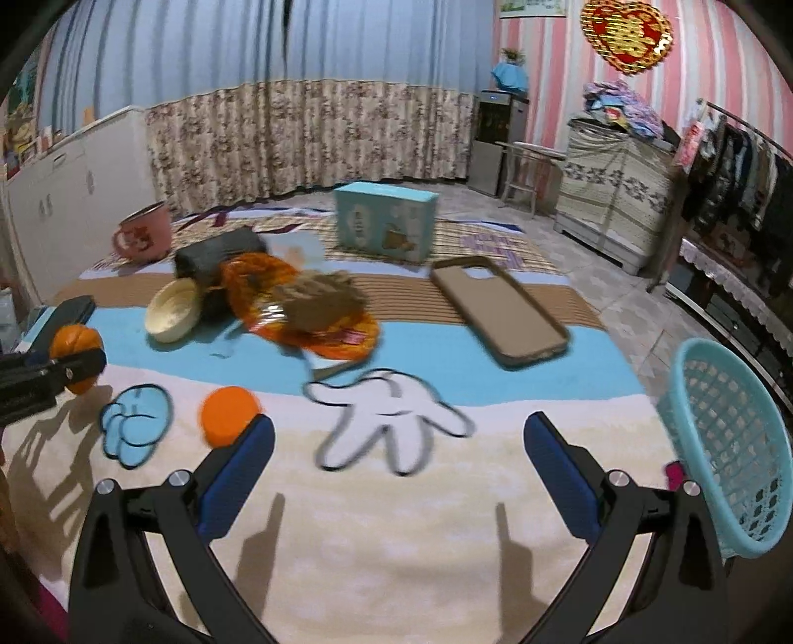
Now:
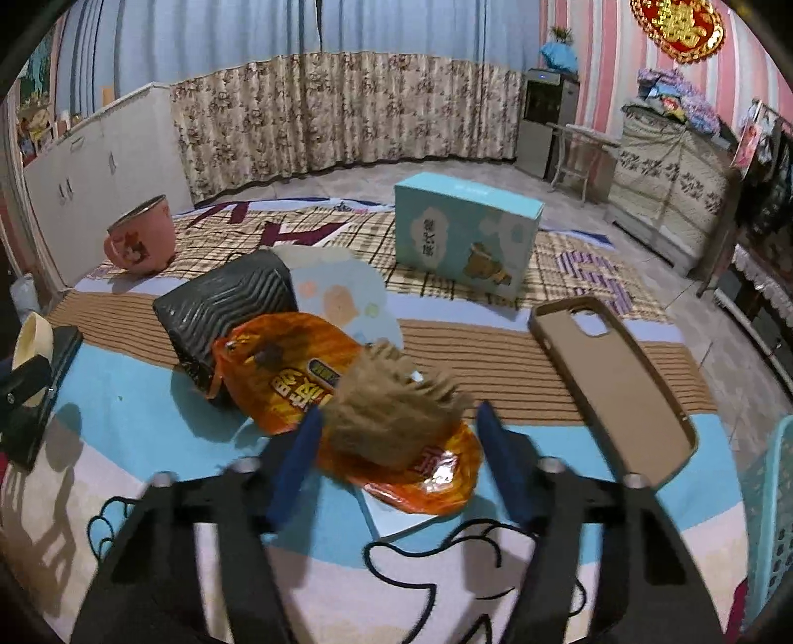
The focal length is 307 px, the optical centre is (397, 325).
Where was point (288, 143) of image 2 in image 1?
[251, 169]
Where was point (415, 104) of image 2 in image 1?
[371, 129]
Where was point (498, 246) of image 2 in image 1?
[403, 224]
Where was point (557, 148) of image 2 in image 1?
[507, 165]
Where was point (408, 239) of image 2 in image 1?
[345, 227]
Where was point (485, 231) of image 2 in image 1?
[394, 214]
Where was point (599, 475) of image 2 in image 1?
[476, 353]
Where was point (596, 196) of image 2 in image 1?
[546, 209]
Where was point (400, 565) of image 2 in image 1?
[326, 393]
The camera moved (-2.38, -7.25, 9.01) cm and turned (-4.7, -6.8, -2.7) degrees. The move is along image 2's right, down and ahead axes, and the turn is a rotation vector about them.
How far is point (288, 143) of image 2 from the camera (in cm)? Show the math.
Match in image 1: (251, 169)
Lens distortion: too large to triangulate
Estimated depth ≈ 176.1 cm
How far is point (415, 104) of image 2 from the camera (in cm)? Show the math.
Match in image 1: (371, 129)
Lens distortion: too large to triangulate
Estimated depth ≈ 192.5 cm
